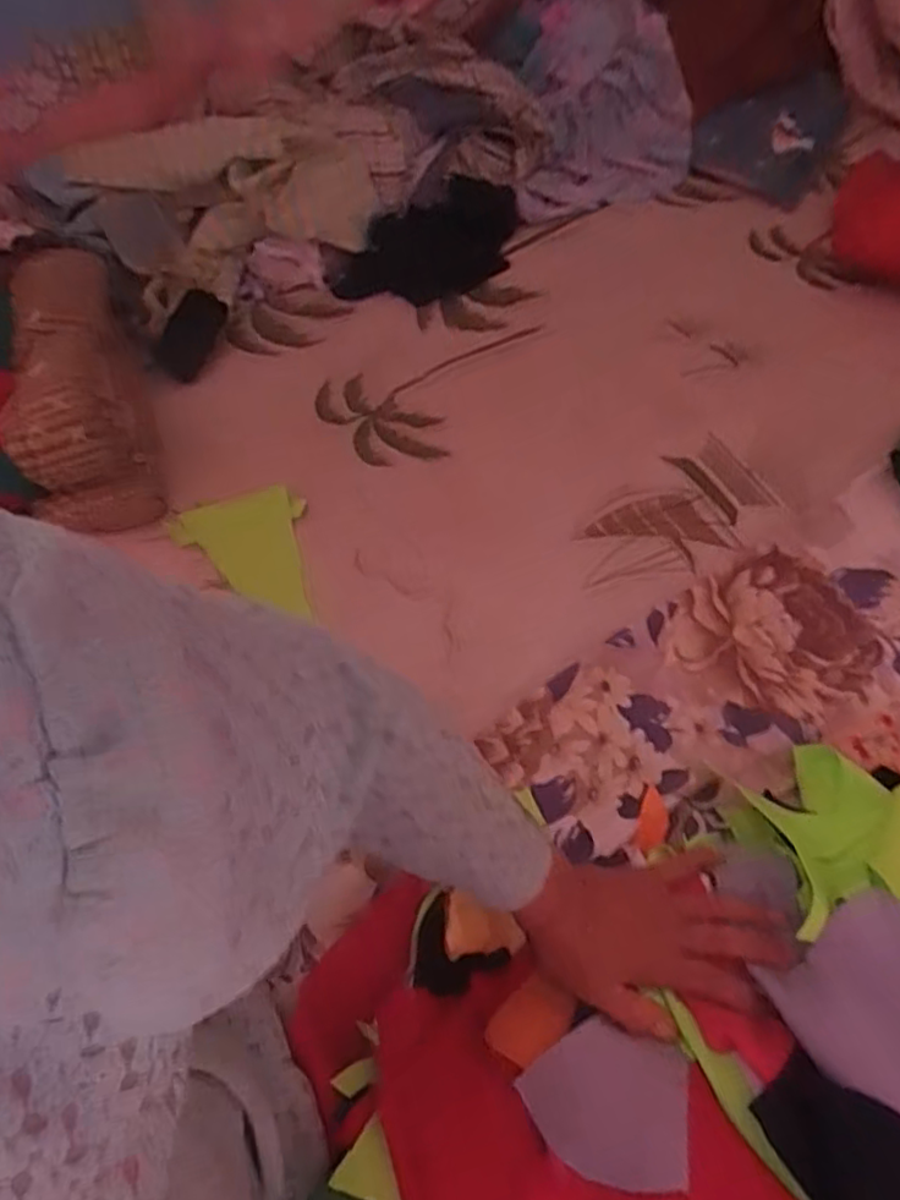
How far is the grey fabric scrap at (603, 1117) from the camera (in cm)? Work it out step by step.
Endpoints: (602, 1018), (603, 1187)
True span: about 9.7 cm
Apparent span = sqrt((603 - 602)^2 + (1187 - 1018)^2) = 169 px
Focal length: about 760 px
Depth = focal length * true span / apparent span = 760 * 9.7 / 169 = 43.6 cm
